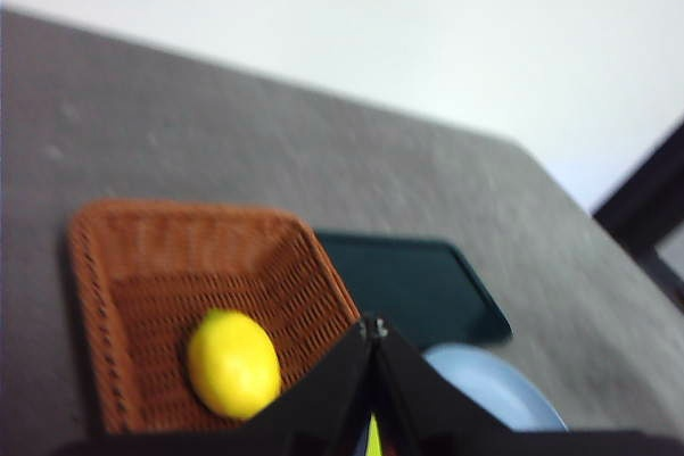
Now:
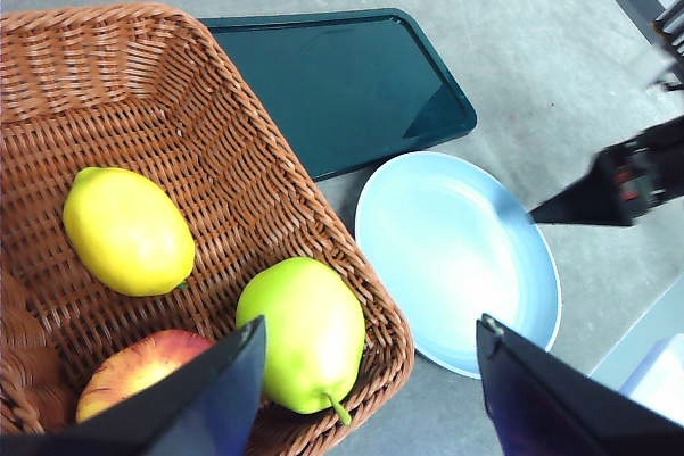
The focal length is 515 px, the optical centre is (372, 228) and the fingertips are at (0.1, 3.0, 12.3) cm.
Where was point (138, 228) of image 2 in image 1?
[247, 358]
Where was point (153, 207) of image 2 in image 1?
[259, 345]
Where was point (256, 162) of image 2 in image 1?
[334, 328]
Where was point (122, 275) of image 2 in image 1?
[226, 394]
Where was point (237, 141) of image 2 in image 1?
[320, 312]
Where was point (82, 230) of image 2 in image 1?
[206, 353]
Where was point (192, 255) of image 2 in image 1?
[278, 389]
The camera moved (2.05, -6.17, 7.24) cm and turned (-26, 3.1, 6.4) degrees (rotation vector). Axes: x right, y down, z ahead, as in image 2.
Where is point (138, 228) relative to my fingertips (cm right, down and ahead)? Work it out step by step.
In image 1: (247, 358)
Lens distortion: small
Corrected for the turn = (247, 358) rotated by (26, -3.1, -6.4) degrees = (221, 136)
Shift in y = 136 - 228 = -92 px
Pixels from centre = 136 - 228 = -92 px
Depth = (focal length × move down - pixels from centre × move ahead) / shift = (515 × (-6.17) - (-92) × 7.24) / (-92) = (-3177.55 - (-666.08)) / (-92) = -2511.47 / (-92) = 27.3 cm
Right of the camera = (x - centre x) × depth / focal length = (138 - 372) × 27.3 / 515 = -12.4 cm
Down from the camera = (y - centre y) × depth / focal length = (228 - 228) × 27.3 / 515 = 0.0 cm
From the fingertips = (right, down, depth) - fingertips = (-12.4, 0.0, 27.3) - (0.1, 3.0, 12.3) = (-12.5, -3.0, 15.0) cm
Is that point where the fingertips would close? no
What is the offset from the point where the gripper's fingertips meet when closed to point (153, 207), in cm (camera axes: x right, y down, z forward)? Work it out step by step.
In image 1: (259, 345)
Lens distortion: small
Corrected for the turn = (259, 345) rotated by (26, -3.1, -6.4) degrees = (230, 121)
Shift in y = 121 - 207 = -86 px
Pixels from centre = 121 - 228 = -107 px
Depth = (focal length × move down - pixels from centre × move ahead) / shift = (515 × (-6.17) - (-107) × 7.24) / (-86) = (-3177.55 - (-774.68)) / (-86) = -2402.87 / (-86) = 27.9 cm
Right of the camera = (x - centre x) × depth / focal length = (153 - 372) × 27.9 / 515 = -11.9 cm
Down from the camera = (y - centre y) × depth / focal length = (207 - 228) × 27.9 / 515 = -1.1 cm
From the fingertips = (right, down, depth) - fingertips = (-11.9, -1.1, 27.9) - (0.1, 3.0, 12.3) = (-12.0, -4.1, 15.6) cm
Is that point where the fingertips would close? no
